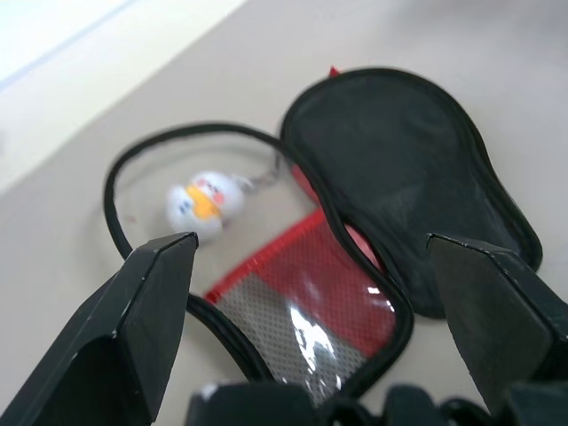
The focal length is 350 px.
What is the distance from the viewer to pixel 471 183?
0.956ft

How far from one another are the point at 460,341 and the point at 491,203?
232 millimetres

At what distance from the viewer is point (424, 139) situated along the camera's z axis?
1.042ft

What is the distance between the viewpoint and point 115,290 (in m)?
0.065

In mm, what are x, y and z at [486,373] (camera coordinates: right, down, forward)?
(43, 34, 74)

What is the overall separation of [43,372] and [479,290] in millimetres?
86

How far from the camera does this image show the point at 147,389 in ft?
0.216

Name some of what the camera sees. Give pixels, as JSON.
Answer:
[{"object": "small white-yellow ball", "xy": [206, 204]}]

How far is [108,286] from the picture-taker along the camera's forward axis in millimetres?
67

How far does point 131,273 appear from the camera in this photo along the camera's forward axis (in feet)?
0.228

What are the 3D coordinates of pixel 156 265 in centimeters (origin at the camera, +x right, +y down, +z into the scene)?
(-2.6, 1.1, 7.2)

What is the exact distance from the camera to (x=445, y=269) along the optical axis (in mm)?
94

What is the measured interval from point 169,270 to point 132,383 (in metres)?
0.024

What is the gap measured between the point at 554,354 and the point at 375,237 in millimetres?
204

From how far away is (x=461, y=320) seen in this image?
0.084 meters
